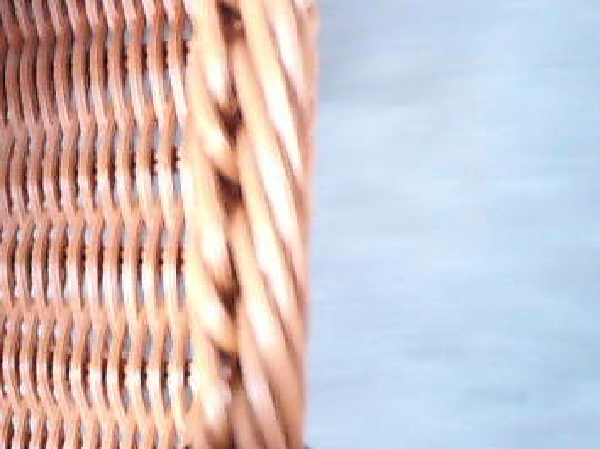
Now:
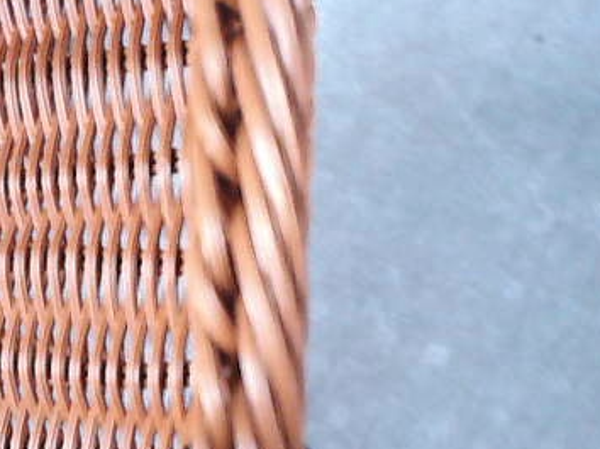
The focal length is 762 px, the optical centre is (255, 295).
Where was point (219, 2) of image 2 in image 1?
moved
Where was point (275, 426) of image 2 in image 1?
moved
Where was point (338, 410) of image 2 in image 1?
out of view
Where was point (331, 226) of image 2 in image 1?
out of view
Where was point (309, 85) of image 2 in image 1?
moved
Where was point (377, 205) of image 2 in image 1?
out of view
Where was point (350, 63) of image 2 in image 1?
out of view
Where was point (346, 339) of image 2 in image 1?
out of view
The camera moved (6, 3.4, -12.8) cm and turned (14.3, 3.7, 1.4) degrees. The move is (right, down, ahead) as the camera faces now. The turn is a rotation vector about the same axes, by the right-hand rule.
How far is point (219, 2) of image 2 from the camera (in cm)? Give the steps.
In image 1: it moved, so can't triangulate
Estimated depth ~ 9.4 cm
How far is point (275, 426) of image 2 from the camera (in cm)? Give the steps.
In image 1: it moved, so can't triangulate
Estimated depth ~ 9.0 cm
